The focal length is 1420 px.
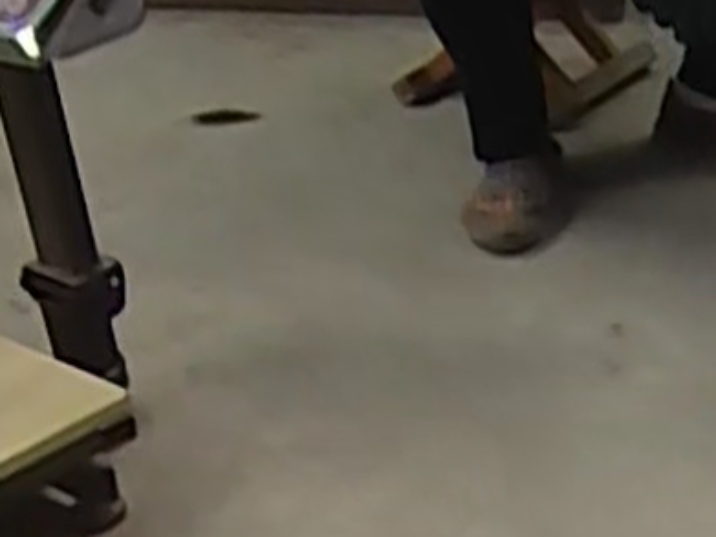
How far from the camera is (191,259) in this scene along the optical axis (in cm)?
162.9

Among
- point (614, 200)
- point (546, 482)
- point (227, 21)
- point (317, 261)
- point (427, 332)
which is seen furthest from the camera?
point (227, 21)

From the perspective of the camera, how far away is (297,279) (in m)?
1.536

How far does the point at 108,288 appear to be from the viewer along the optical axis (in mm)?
1186

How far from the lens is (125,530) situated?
1.119m

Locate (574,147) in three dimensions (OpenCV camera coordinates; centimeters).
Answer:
(28.1, -15.7, 182.2)

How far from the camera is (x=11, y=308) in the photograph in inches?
60.18

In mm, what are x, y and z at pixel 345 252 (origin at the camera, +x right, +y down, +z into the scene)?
(-12, -17, 1544)

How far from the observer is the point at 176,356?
138.6 centimetres

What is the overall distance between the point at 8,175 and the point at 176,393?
511mm

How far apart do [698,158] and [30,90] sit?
855 mm

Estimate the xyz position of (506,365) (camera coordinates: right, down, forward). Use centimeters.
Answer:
(13.8, 9.0, 130.7)

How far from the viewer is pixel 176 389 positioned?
4.336ft

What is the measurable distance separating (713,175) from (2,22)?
36.41 inches

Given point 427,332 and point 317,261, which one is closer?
point 427,332

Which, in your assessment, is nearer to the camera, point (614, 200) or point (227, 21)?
point (614, 200)

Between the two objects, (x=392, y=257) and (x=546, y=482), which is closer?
(x=546, y=482)

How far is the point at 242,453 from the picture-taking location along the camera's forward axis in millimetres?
1220

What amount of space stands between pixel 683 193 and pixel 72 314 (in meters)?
0.794

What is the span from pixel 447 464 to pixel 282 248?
0.493 metres

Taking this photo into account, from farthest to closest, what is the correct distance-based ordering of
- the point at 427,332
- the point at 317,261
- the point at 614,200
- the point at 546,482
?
the point at 614,200 → the point at 317,261 → the point at 427,332 → the point at 546,482

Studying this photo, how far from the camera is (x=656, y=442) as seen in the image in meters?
1.152

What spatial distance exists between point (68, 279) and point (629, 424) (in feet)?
1.559
